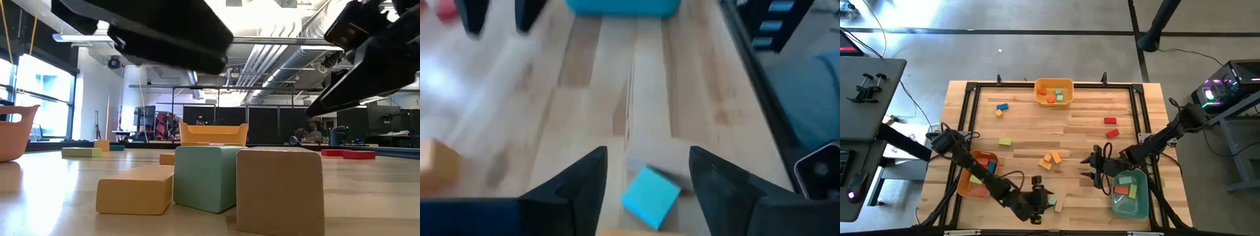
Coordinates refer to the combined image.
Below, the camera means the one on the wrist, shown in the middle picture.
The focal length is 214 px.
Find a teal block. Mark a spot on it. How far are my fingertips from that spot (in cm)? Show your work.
Where the fingertips would meet: pixel (651, 157), depth ≈ 11.0 cm
Teal block: pixel (649, 193), depth ≈ 14.2 cm
Forward = object depth - fingertip depth = 14.2 - 11.0 = 3.2 cm
Right of the fingertips ≈ 0.2 cm
Down from the fingertips ≈ 3.0 cm
Straight-line distance = √(forward² + right² + down²) = √(3.2² + 0.2² + 3.0²) = 4.4 cm
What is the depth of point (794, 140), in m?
0.189
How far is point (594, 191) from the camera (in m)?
0.081
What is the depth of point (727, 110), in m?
0.213
